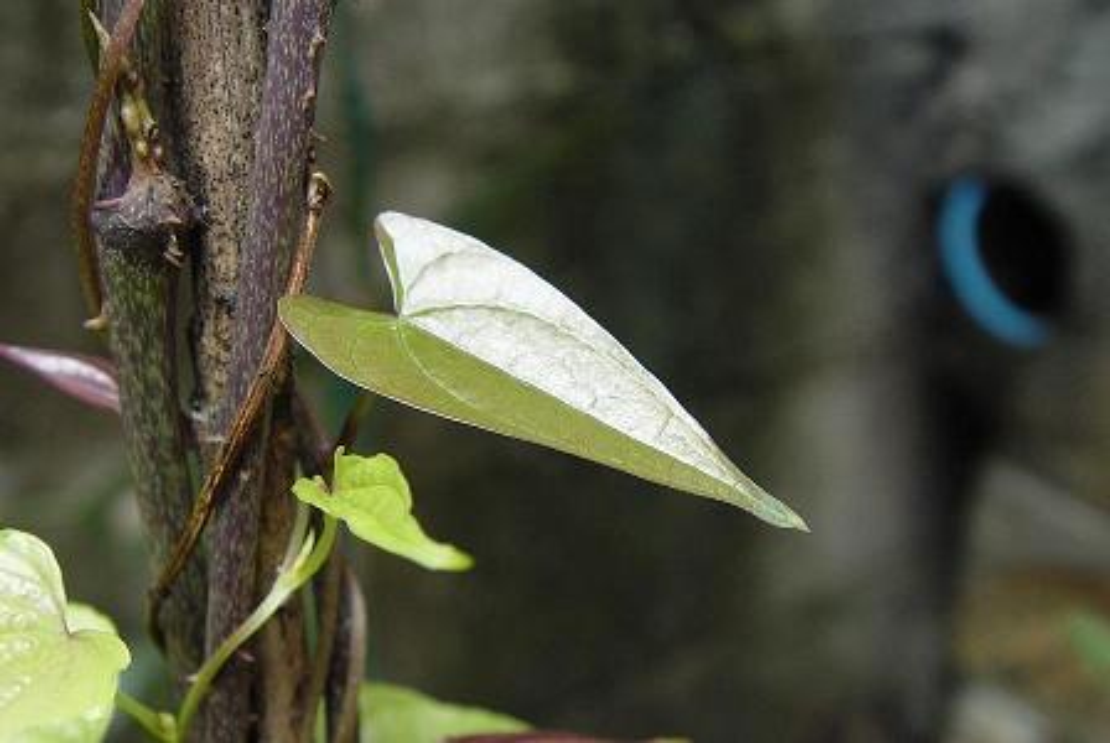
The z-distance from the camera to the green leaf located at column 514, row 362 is 13.1 in.
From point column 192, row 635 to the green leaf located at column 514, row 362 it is 3.9 in.
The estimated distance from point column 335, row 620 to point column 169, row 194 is 3.4 in.
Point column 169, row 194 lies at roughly 14.0 in from the camera.
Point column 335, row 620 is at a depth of 15.6 in.
